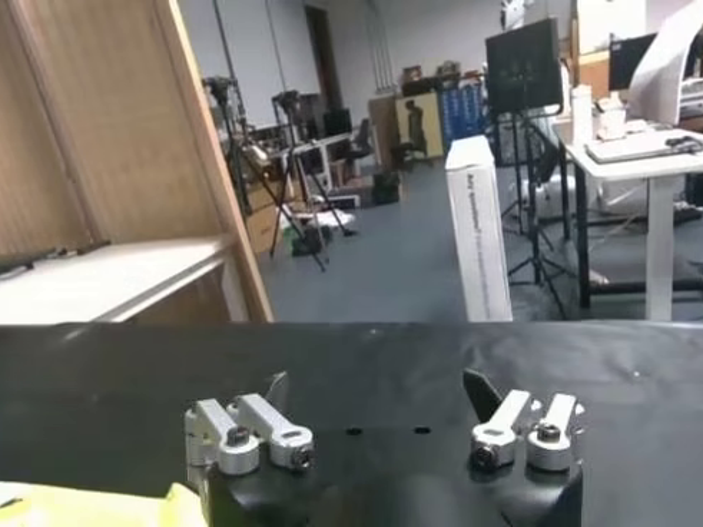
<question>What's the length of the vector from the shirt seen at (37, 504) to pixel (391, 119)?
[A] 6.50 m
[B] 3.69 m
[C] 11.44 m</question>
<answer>[A] 6.50 m</answer>
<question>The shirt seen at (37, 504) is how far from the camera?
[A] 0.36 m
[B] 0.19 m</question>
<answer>[A] 0.36 m</answer>
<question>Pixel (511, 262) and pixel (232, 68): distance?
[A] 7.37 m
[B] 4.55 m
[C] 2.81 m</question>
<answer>[B] 4.55 m</answer>
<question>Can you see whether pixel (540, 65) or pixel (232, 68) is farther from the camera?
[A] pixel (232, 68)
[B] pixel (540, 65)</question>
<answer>[A] pixel (232, 68)</answer>
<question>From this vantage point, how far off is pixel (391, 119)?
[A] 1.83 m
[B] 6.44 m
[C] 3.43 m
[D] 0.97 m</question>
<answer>[B] 6.44 m</answer>
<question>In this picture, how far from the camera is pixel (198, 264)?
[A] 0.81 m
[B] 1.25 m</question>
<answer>[B] 1.25 m</answer>
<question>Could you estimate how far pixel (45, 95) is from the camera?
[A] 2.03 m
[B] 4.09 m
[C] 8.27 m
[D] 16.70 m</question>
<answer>[A] 2.03 m</answer>
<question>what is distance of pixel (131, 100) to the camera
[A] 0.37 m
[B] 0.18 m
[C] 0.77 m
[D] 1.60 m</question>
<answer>[D] 1.60 m</answer>
